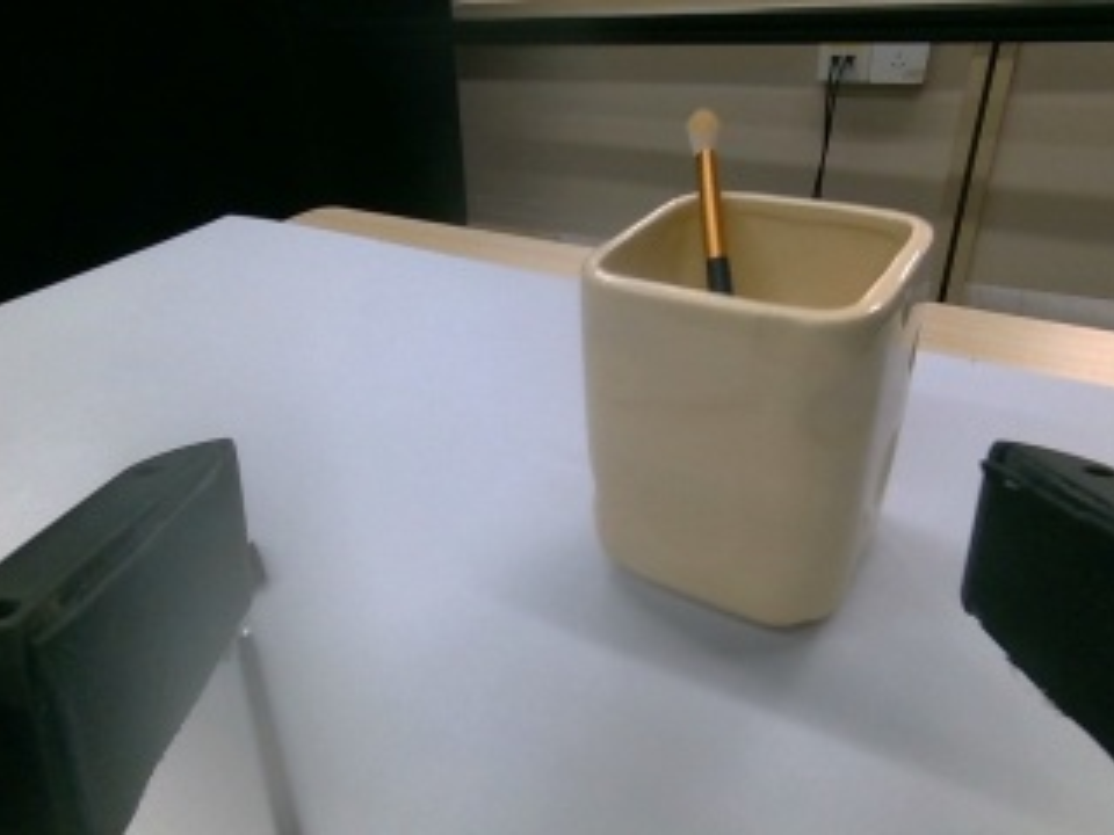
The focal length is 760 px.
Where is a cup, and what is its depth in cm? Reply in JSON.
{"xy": [750, 384], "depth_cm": 18.7}
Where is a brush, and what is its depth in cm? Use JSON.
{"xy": [701, 123], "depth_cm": 24.5}
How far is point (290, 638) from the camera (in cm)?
25.1
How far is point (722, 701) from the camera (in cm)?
21.7
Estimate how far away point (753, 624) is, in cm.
23.8
